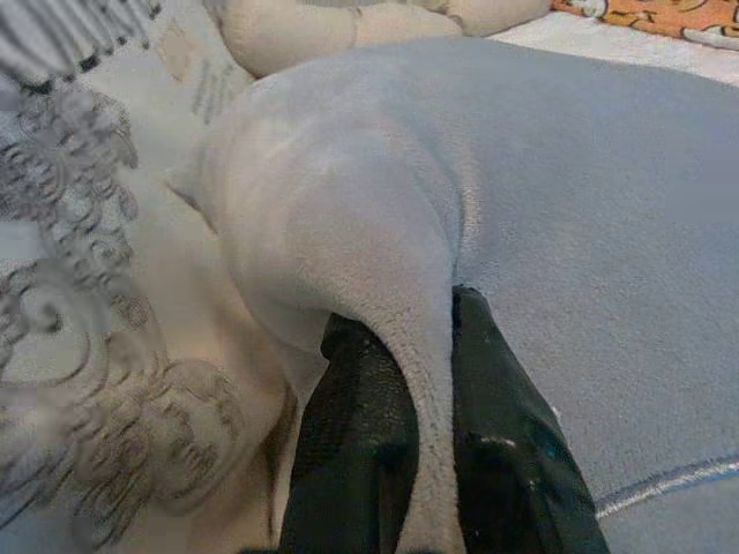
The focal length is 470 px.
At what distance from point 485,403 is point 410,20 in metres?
1.16

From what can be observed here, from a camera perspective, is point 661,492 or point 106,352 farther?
point 106,352

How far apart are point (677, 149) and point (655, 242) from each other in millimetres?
40

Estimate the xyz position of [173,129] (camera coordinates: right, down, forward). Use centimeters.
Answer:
(-17.8, -13.7, 42.8)

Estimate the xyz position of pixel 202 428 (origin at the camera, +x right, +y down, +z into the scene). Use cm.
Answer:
(-8.7, 7.6, 24.7)

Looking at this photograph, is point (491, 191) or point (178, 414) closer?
point (491, 191)

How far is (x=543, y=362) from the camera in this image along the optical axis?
0.308 feet

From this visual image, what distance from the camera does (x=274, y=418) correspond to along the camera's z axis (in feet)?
1.17

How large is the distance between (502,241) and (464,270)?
0.01 m

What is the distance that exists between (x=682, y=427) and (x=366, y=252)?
0.223 ft

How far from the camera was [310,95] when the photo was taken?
0.460ft

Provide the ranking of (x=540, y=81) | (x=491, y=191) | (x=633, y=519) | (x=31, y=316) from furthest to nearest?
(x=31, y=316) > (x=540, y=81) > (x=491, y=191) > (x=633, y=519)

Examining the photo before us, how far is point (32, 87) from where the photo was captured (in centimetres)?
25.5

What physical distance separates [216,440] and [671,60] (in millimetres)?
943

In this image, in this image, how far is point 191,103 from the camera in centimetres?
51.5

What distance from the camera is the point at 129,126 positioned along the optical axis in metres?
0.35

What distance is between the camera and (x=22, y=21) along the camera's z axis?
0.911 feet

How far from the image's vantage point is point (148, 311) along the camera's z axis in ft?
0.88

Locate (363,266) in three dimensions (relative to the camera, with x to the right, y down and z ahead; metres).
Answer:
(-0.001, -0.002, 0.072)

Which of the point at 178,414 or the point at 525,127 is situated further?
the point at 178,414

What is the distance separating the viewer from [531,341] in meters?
0.10

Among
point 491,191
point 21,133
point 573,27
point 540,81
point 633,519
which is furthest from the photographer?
point 573,27

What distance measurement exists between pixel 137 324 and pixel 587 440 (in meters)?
0.23
